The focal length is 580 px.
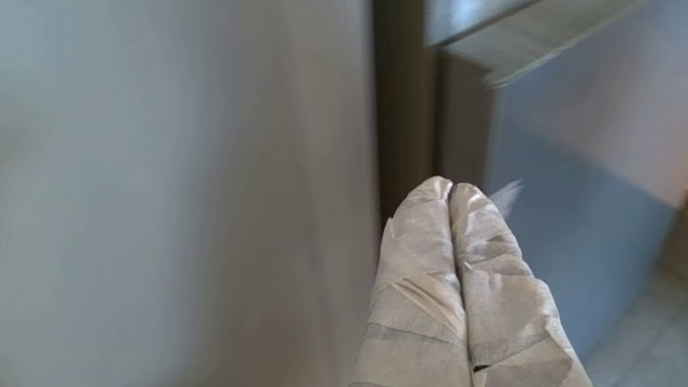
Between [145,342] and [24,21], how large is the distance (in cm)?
21.8

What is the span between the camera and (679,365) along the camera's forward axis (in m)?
1.032

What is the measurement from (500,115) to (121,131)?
230 millimetres

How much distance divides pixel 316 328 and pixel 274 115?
0.749 feet

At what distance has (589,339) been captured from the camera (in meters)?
0.975

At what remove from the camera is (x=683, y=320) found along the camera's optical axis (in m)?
1.101

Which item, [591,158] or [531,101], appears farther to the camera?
[591,158]

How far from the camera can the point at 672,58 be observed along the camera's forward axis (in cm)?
55.4

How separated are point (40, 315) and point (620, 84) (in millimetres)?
468

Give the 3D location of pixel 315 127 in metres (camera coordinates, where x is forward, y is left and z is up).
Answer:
(0.399, 0.020, 0.044)

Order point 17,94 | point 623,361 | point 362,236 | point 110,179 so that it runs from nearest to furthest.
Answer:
1. point 17,94
2. point 110,179
3. point 362,236
4. point 623,361

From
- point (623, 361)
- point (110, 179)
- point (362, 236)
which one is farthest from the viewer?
point (623, 361)

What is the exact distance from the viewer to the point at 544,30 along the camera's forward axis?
42.2 cm

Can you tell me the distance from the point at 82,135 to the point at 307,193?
165 mm

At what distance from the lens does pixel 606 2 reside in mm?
450

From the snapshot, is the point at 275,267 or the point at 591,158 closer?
the point at 275,267

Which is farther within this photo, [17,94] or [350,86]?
[350,86]

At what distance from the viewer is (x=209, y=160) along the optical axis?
35.4cm

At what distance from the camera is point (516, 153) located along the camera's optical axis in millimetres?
428

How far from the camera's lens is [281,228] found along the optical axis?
0.425 metres

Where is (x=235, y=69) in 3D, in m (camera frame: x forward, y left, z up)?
(0.336, 0.061, 0.068)

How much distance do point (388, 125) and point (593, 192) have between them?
25.2cm

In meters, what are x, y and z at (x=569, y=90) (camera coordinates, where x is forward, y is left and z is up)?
(0.436, -0.168, 0.078)
